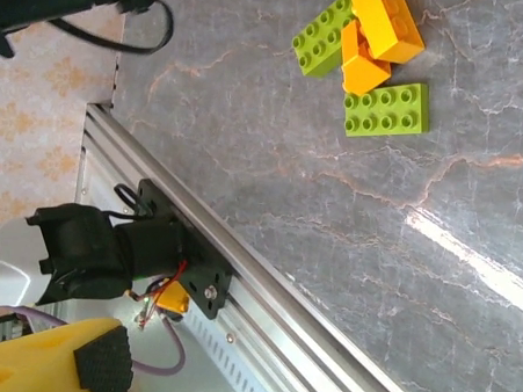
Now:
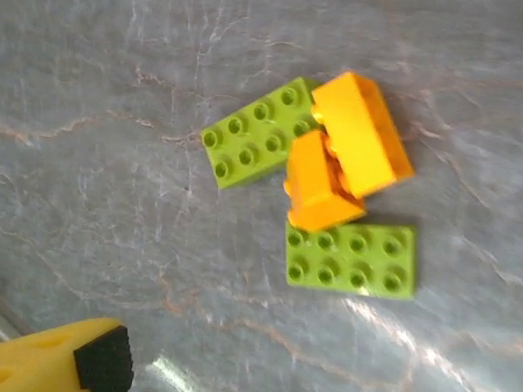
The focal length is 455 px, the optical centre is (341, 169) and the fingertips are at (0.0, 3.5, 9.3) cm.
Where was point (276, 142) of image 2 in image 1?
[333, 35]
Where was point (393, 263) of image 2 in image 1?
[408, 108]
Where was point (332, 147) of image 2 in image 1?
[362, 30]
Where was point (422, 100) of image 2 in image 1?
out of view
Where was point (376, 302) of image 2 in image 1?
[403, 143]
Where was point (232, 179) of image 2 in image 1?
[310, 67]
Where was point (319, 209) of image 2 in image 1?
[358, 74]
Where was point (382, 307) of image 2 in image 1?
[407, 147]
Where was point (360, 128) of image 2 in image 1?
[376, 13]
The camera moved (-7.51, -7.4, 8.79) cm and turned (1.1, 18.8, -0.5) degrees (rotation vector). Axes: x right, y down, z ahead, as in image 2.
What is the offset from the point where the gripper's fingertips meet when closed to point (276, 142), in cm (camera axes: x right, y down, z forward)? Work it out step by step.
In image 1: (333, 35)
Lens distortion: small
With the camera's turn undone = (333, 35) rotated by (-1.1, -18.8, 0.5) degrees = (179, 36)
Disparity in y = 36 − 142 = -106 px
Pixels from centre = 36 − 169 = -133 px
Depth = (focal length × move down − pixels from centre × move ahead) ÷ disparity = (455 × (-7.4) − (-133) × 8.79) ÷ (-106) = (-3367 − (-1169.07)) ÷ (-106) = -2197.93 ÷ (-106) = 20.7 cm
Right of the camera = (x − centre x) × depth ÷ focal length = (276 − 341) × 20.7 ÷ 455 = -3.0 cm
Down from the camera = (y − centre y) × depth ÷ focal length = (142 − 169) × 20.7 ÷ 455 = -1.2 cm
Offset = (right, down, depth) − fingertips = (-3.0, -1.2, 20.7) − (0.0, 3.5, 9.3) = (-3.0, -4.7, 11.4) cm
Would the fingertips close on that exact spot? no
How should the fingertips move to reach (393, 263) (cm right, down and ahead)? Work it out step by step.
In image 1: (408, 108)
Lens distortion: small
With the camera's turn undone = (408, 108) rotated by (-1.1, -18.8, 0.5) degrees = (258, 117)
Disparity in y = 117 − 263 = -146 px
Pixels from centre = 117 − 169 = -52 px
Depth = (focal length × move down − pixels from centre × move ahead) ÷ disparity = (455 × (-7.4) − (-52) × 8.79) ÷ (-146) = (-3367 − (-457.08)) ÷ (-146) = -2909.92 ÷ (-146) = 19.9 cm
Right of the camera = (x − centre x) × depth ÷ focal length = (393 − 341) × 19.9 ÷ 455 = 2.3 cm
Down from the camera = (y − centre y) × depth ÷ focal length = (263 − 169) × 19.9 ÷ 455 = 4.1 cm
Offset = (right, down, depth) − fingertips = (2.3, 4.1, 19.9) − (0.0, 3.5, 9.3) = (2.3, 0.6, 10.6) cm
Would the fingertips close on that exact spot? no
